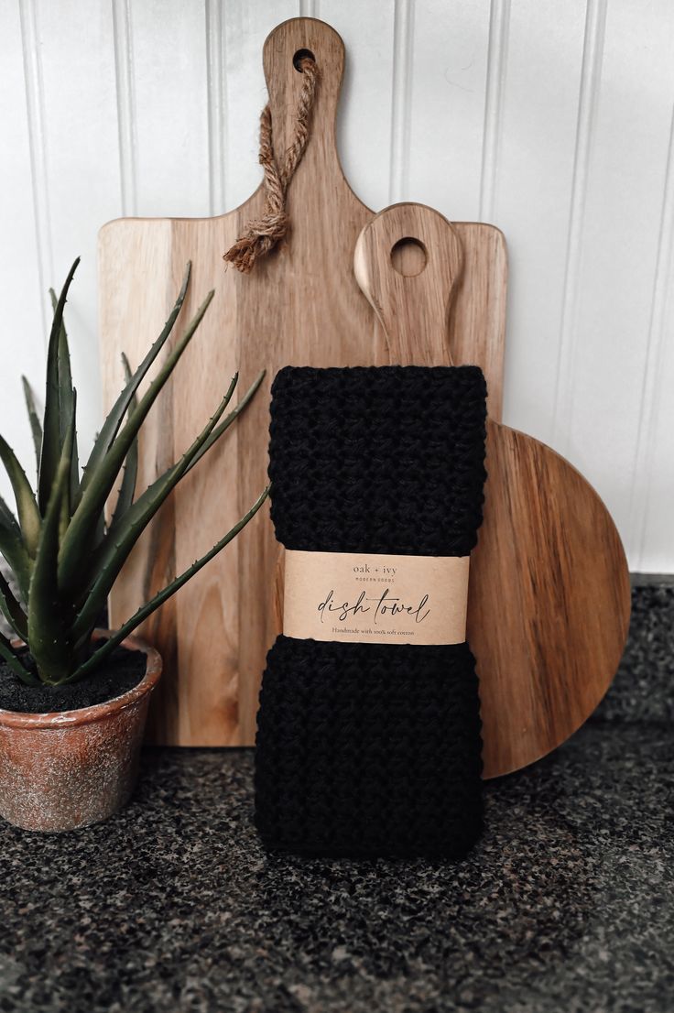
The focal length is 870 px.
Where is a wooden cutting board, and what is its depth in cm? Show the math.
Pixel: (252, 343)
Endpoints: (165, 743), (338, 38)
Size in the image = √((338 - 165)² + (743 - 38)²) = 726 px
Physical size ≈ 47.1 cm
Depth = focal length × physical size / size in the image = 870 × 47.1 / 726 = 56.4 cm
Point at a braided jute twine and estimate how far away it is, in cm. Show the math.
Pixel: (276, 178)
Endpoints: (245, 273), (312, 59)
Size in the image = √((312 - 245)² + (273 - 59)²) = 224 px
Physical size ≈ 13.9 cm
Depth = focal length × physical size / size in the image = 870 × 13.9 / 224 = 54.0 cm
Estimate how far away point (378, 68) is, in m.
0.560
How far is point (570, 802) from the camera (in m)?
0.550
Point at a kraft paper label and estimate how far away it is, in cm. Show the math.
Pixel: (376, 596)
Endpoints: (285, 594), (465, 601)
Size in the image = √((465 - 285)² + (601 - 594)²) = 180 px
Physical size ≈ 10.1 cm
Depth = focal length × physical size / size in the image = 870 × 10.1 / 180 = 48.8 cm
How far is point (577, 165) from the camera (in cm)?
57.8
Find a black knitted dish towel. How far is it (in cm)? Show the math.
Pixel: (373, 698)
Endpoints: (364, 852), (381, 370)
Size in the image = √((381 - 364)² + (852 - 370)²) = 482 px
Physical size ≈ 27.1 cm
Depth = focal length × physical size / size in the image = 870 × 27.1 / 482 = 48.9 cm
